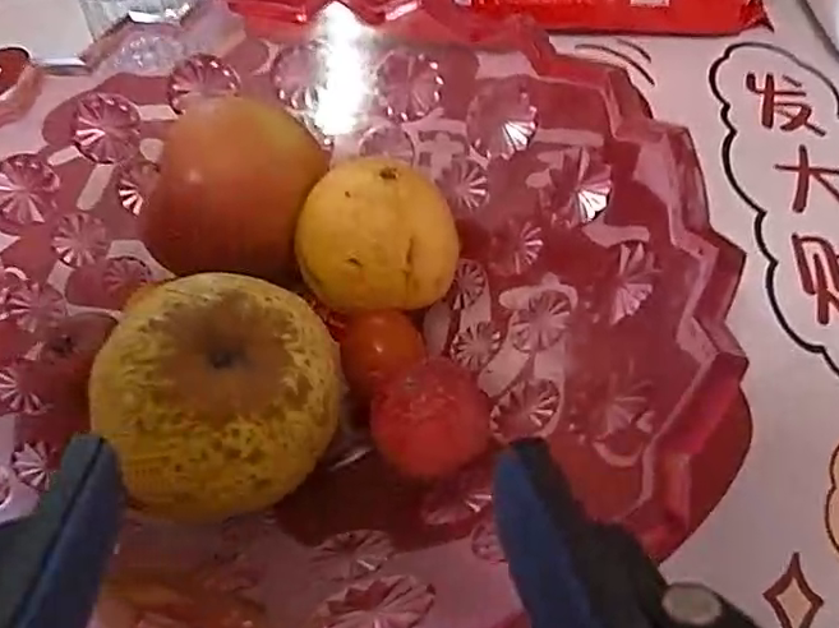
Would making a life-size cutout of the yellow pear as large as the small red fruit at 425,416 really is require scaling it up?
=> no
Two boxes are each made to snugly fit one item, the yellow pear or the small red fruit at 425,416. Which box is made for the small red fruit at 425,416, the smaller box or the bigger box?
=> the smaller box
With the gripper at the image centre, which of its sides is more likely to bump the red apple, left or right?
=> left
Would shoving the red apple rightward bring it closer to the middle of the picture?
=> yes
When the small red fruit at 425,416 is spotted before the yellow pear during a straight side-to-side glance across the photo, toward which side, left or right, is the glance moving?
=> left
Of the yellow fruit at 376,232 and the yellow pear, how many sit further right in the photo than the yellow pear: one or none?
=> one
